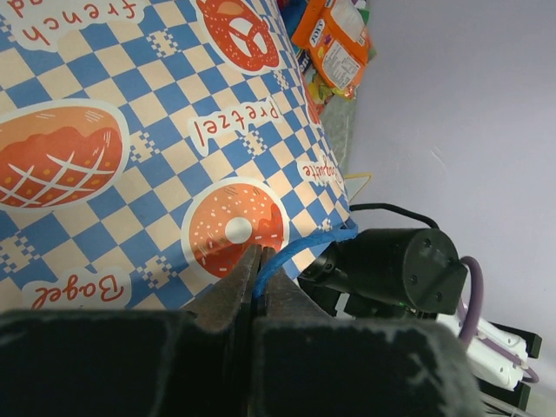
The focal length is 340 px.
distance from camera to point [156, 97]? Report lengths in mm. 166 millimetres
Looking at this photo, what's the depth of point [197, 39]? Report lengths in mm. 181 millimetres
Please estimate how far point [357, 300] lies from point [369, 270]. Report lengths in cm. 8.1 centimetres
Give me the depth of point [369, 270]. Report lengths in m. 0.238 metres
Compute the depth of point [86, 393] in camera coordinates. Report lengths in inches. 1.2 inches
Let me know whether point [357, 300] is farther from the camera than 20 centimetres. Yes
